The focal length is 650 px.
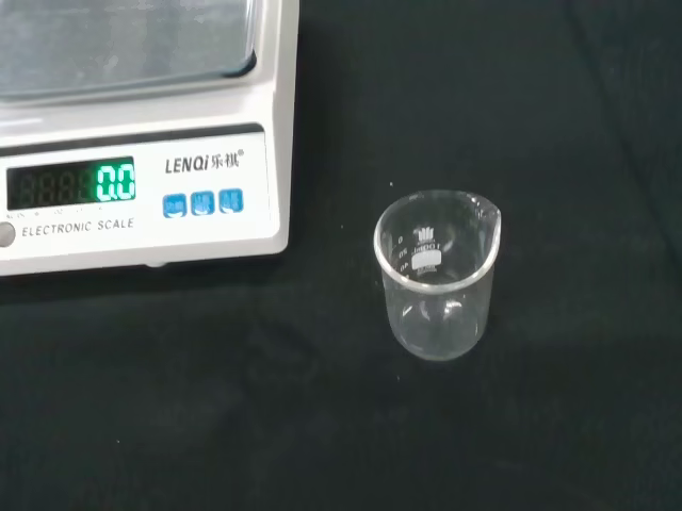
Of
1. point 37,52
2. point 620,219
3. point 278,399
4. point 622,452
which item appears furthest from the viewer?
point 37,52

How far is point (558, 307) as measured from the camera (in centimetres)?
33.4

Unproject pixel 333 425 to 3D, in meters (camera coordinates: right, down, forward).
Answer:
(-0.005, 0.081, 0.313)

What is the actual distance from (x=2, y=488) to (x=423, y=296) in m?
0.223

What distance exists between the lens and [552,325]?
1.080 ft

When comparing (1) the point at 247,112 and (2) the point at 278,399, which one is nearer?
(2) the point at 278,399

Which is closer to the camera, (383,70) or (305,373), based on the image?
(305,373)

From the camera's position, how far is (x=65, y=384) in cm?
34.2

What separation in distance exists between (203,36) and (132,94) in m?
0.053

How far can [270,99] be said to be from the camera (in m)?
0.372

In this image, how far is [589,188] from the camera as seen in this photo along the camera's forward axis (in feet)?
1.223

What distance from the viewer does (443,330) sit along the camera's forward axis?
0.297m

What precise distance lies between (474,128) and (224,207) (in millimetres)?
164

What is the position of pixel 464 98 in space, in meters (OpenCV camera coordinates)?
(0.078, -0.103, 0.425)

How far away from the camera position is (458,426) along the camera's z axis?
1.005 feet

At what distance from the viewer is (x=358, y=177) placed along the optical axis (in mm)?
398

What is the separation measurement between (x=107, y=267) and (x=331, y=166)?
0.147m
